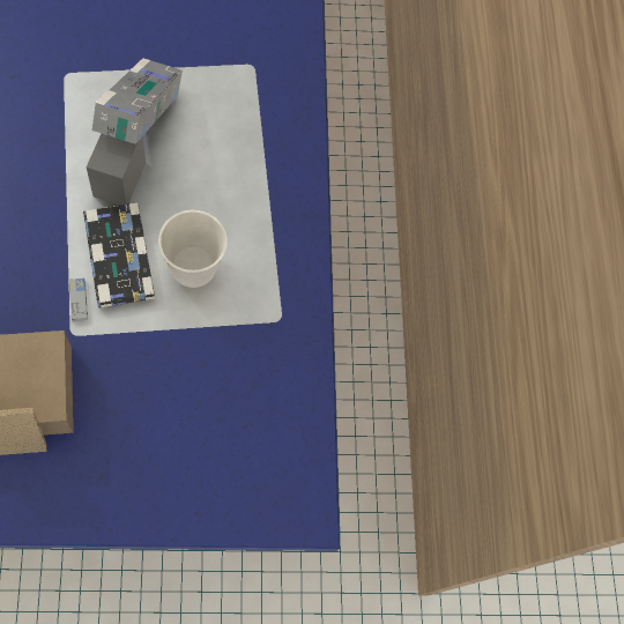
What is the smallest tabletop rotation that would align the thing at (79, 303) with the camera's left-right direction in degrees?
around 81 degrees
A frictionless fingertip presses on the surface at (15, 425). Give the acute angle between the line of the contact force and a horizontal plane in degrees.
around 13 degrees
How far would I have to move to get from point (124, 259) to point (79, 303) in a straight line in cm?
around 7.8 centimeters
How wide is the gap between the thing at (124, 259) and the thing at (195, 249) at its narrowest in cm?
around 2.3 centimeters
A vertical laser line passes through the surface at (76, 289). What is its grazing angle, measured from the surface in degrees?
around 90 degrees
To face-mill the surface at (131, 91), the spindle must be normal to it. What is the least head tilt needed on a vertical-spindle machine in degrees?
around 35 degrees
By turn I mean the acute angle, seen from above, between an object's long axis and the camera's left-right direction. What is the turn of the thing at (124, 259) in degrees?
around 77 degrees
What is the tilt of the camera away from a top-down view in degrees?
around 22 degrees
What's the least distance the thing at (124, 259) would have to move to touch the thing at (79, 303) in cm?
around 1.1 centimeters
